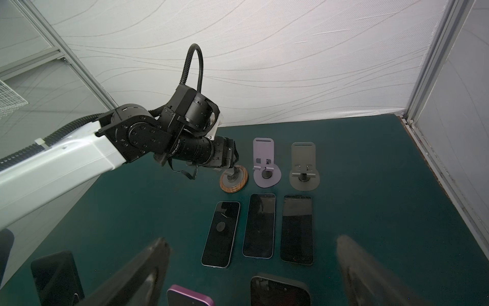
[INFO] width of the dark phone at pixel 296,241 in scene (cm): 7.0
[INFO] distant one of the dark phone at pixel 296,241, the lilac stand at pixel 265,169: lilac stand
